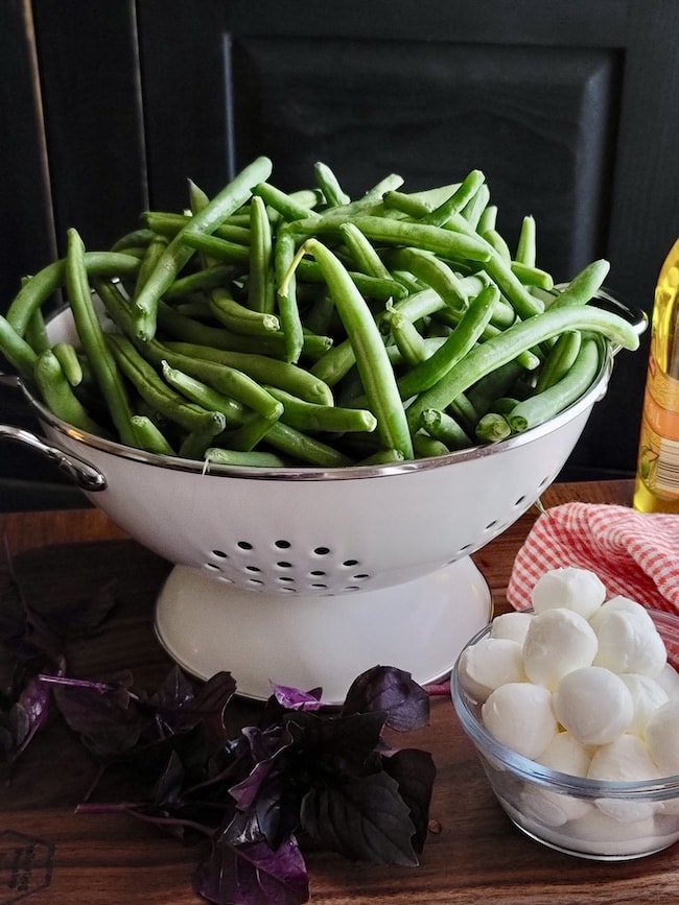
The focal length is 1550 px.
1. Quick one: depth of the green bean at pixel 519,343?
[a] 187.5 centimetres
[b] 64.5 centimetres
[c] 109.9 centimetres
b
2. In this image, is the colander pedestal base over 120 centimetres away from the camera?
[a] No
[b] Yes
a
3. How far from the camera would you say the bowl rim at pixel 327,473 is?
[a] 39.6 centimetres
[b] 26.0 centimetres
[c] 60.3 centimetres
c
